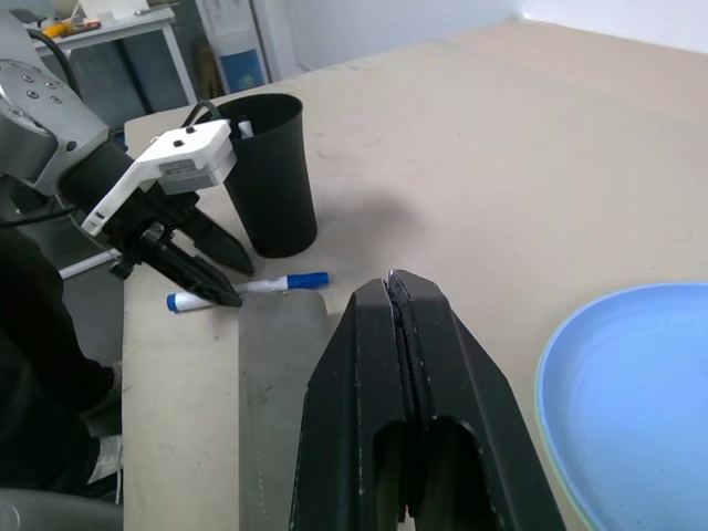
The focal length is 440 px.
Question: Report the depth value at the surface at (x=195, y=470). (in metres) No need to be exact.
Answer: 0.24

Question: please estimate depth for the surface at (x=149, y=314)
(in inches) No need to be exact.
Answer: 14

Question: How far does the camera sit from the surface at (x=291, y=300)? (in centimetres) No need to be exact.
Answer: 29

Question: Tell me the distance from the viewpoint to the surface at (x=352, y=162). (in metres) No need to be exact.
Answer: 0.49

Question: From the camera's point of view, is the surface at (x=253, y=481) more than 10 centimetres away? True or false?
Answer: True.

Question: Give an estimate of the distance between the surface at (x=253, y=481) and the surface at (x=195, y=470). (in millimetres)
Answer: 61

